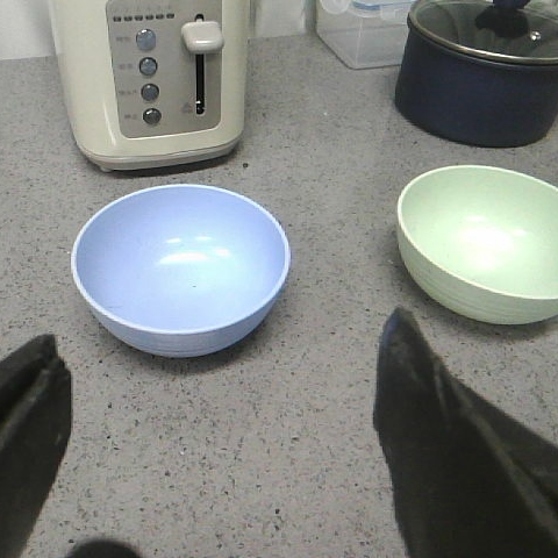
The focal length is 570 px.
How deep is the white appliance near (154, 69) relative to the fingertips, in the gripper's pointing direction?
Approx. 353 millimetres

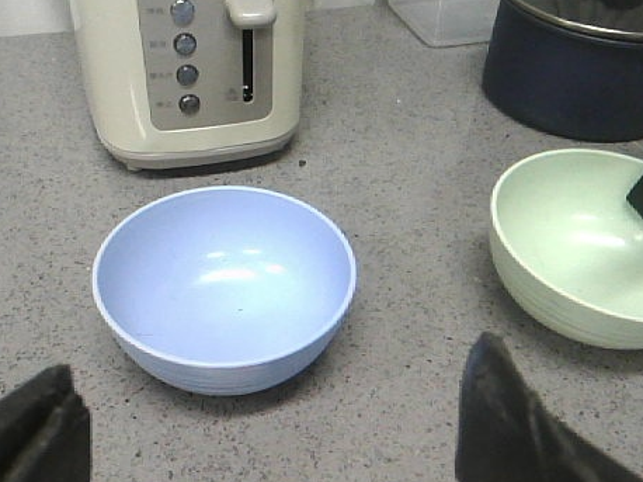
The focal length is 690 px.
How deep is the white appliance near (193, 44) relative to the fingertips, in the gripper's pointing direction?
Approx. 352 millimetres

